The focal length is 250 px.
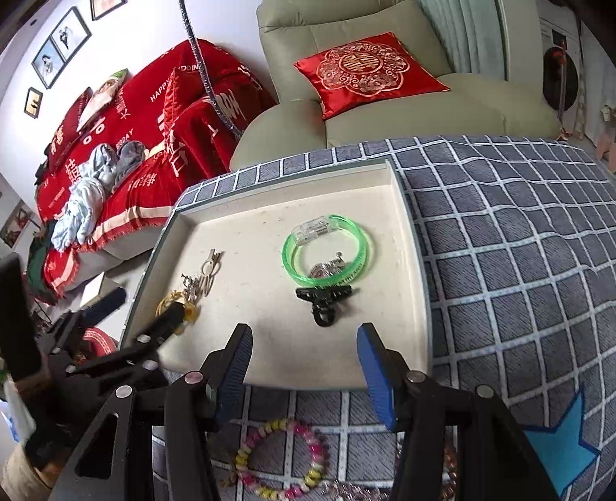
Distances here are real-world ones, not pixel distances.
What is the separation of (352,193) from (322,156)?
3.99 inches

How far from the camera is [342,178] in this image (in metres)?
0.260

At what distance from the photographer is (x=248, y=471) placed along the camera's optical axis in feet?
0.413

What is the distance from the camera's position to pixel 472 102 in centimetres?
48.5

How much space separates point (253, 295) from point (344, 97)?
0.667 meters

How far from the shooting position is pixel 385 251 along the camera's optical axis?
0.211 metres

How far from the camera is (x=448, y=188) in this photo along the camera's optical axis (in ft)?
0.763

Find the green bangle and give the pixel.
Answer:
[326, 252]

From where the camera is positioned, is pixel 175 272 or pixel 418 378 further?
pixel 175 272

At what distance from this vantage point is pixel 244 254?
261 mm

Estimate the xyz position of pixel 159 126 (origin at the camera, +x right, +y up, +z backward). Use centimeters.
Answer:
(-85.4, 73.6, -112.1)

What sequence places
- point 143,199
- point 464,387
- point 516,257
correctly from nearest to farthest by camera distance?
point 464,387
point 516,257
point 143,199

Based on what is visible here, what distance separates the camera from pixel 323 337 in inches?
7.13

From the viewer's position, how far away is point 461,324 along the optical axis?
0.500ft

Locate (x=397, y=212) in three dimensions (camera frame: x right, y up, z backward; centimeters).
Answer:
(8.7, 3.8, -23.0)

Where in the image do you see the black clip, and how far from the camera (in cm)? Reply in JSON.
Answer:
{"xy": [324, 303], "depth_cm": 18.4}

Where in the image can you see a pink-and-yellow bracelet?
(280, 460)

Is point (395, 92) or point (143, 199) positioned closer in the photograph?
point (395, 92)

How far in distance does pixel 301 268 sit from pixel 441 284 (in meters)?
0.123

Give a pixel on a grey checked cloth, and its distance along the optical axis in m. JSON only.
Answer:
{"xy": [511, 274], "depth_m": 0.157}

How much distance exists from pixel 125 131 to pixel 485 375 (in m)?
1.821
